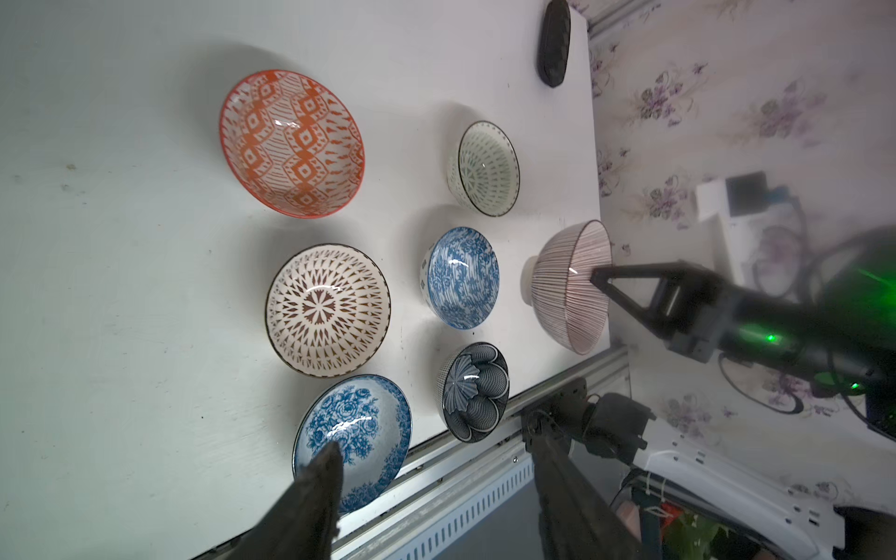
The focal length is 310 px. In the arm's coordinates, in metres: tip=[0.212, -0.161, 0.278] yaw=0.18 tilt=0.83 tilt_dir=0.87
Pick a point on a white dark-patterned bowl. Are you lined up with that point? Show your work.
White dark-patterned bowl: pixel (328, 308)
Spot straight below the gripper: (276, 347)
Error right in the picture ≈ 0.056 m
Error up in the picture ≈ 0.025 m
Picture right, in the arm's axes = (cos(yaw), sin(yaw)) = (cos(0.18), sin(0.18)) = (0.984, 0.179)
Picture up, in the arm's axes = (-sin(yaw), cos(yaw)) = (-0.179, 0.984)
Move = error right × picture right + error up × picture up = 0.056 × (0.984, 0.179) + 0.025 × (-0.179, 0.984) = (0.051, 0.035) m
New position = tip + move = (0.212, -0.161) + (0.051, 0.035) = (0.263, -0.126) m
Length of the move = √(0.051² + 0.035²) = 0.062 m
Lined up (within 0.02 m)? 0.062 ≥ 0.02, so no
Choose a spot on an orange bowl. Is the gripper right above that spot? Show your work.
Orange bowl: pixel (290, 136)
Spot straight below the gripper: (276, 347)
Error right in the picture ≈ 0.021 m
Error up in the picture ≈ 0.184 m
Picture right, in the arm's axes = (cos(yaw), sin(yaw)) = (cos(0.18), sin(0.18)) = (0.984, 0.179)
Picture up, in the arm's axes = (-sin(yaw), cos(yaw)) = (-0.179, 0.984)
Move = error right × picture right + error up × picture up = 0.021 × (0.984, 0.179) + 0.184 × (-0.179, 0.984) = (-0.012, 0.185) m
New position = tip + move = (0.212, -0.161) + (-0.012, 0.185) = (0.200, 0.024) m
Length of the move = √((-0.012)² + 0.185²) = 0.185 m
Lined up (within 0.02 m)? 0.185 ≥ 0.02, so no
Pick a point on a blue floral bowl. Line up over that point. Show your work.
Blue floral bowl: pixel (359, 415)
Spot straight below the gripper: (276, 347)
Error right in the picture ≈ 0.092 m
Error up in the picture ≈ -0.087 m
Picture right, in the arm's axes = (cos(yaw), sin(yaw)) = (cos(0.18), sin(0.18)) = (0.984, 0.179)
Picture up, in the arm's axes = (-sin(yaw), cos(yaw)) = (-0.179, 0.984)
Move = error right × picture right + error up × picture up = 0.092 × (0.984, 0.179) + (-0.087) × (-0.179, 0.984) = (0.106, -0.069) m
New position = tip + move = (0.212, -0.161) + (0.106, -0.069) = (0.318, -0.230) m
Length of the move = √(0.106² + (-0.069)²) = 0.126 m
Lined up before moving (within 0.02 m)? 0.126 ≥ 0.02, so no
